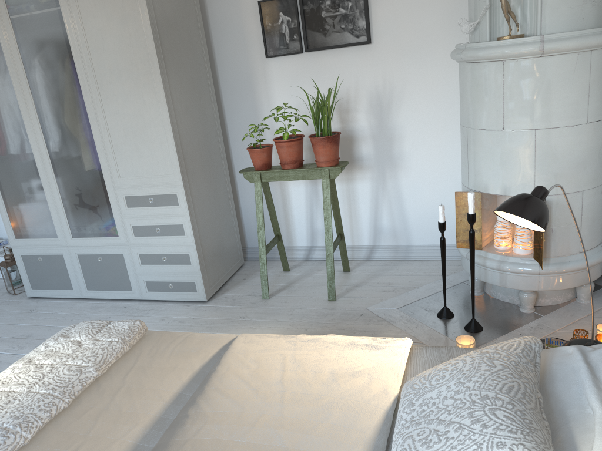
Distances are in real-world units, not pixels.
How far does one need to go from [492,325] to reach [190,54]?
230cm

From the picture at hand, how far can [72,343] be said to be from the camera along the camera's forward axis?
171 centimetres

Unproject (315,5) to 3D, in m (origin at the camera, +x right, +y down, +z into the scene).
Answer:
(0.09, -1.39, 3.16)

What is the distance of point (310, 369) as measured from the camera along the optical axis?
1427 millimetres

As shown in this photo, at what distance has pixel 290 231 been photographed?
148 inches

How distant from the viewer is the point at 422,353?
5.03 feet

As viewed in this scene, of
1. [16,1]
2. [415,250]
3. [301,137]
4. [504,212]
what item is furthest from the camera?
[16,1]

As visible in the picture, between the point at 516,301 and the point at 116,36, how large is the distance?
8.45 ft

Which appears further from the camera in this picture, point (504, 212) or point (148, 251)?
point (148, 251)

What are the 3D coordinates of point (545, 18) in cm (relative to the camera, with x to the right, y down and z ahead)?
(105, -93, 224)

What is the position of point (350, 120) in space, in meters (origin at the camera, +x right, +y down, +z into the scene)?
(0.32, -0.74, 3.36)

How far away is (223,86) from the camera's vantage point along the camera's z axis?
3.53 meters

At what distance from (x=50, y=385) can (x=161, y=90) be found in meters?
1.84

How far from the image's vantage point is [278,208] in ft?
12.2

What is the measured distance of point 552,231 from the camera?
2.49m

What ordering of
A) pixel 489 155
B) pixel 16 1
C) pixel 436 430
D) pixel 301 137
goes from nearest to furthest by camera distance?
pixel 436 430 < pixel 489 155 < pixel 301 137 < pixel 16 1

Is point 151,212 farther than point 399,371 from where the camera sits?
Yes

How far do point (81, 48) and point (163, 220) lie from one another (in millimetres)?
1061

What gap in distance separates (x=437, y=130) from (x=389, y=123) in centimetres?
30

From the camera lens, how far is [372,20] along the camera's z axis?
10.2 feet

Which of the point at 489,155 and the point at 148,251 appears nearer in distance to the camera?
the point at 489,155

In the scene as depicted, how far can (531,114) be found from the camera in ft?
7.67

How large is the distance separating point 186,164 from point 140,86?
0.50 meters
